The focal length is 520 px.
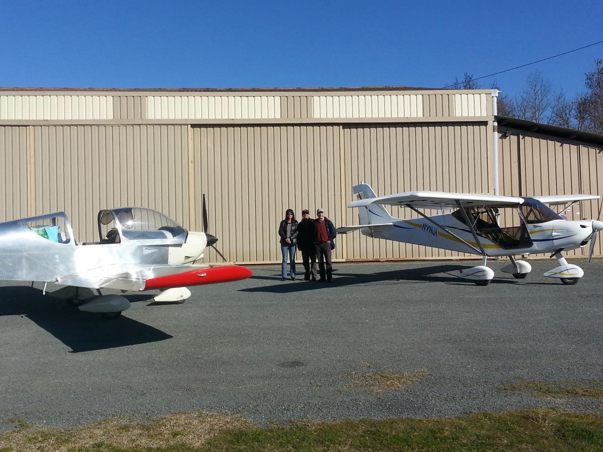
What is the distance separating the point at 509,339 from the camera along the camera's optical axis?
22.7 ft

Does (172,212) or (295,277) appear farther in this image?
(172,212)

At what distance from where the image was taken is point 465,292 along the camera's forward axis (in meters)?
10.8

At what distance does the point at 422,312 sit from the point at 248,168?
9.64 m

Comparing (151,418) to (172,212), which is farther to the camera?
(172,212)

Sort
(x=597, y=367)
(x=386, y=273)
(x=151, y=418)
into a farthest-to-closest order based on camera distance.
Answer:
(x=386, y=273), (x=597, y=367), (x=151, y=418)

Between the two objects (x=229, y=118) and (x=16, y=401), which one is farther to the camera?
(x=229, y=118)

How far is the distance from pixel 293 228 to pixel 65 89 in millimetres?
10806

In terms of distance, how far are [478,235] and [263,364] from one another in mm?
7906

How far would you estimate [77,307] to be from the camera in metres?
9.99

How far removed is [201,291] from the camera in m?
11.6

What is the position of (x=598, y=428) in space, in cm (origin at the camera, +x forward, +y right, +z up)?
(395, 227, -154)

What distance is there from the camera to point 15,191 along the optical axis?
53.8ft

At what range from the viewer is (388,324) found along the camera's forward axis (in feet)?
26.3

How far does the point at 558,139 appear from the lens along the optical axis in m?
18.0

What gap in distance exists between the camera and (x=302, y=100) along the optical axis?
17.2 meters

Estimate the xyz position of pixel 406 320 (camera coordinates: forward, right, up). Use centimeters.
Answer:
(826, 167, -151)

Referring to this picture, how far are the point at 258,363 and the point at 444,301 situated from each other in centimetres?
492

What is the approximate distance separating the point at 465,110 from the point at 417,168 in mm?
2583

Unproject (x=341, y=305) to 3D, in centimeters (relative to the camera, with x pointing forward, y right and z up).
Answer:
(967, 74, -148)

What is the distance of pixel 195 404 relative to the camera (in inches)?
190

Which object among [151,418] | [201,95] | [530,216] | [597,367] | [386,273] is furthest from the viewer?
[201,95]

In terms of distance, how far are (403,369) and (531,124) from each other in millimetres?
14558
